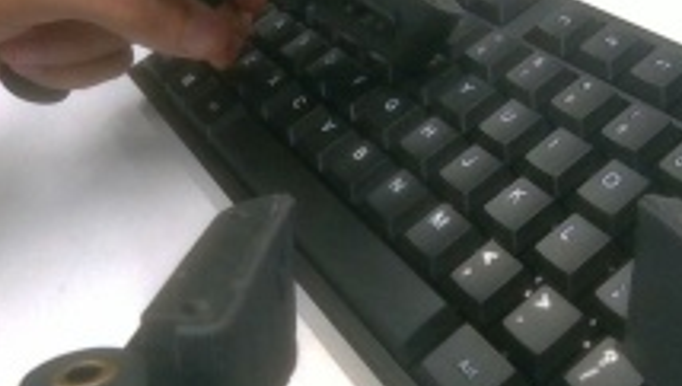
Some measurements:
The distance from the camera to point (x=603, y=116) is 0.185 meters.
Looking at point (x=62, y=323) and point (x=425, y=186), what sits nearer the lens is point (x=425, y=186).
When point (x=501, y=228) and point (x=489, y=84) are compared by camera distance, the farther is point (x=489, y=84).
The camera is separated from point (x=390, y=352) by 0.164 meters.
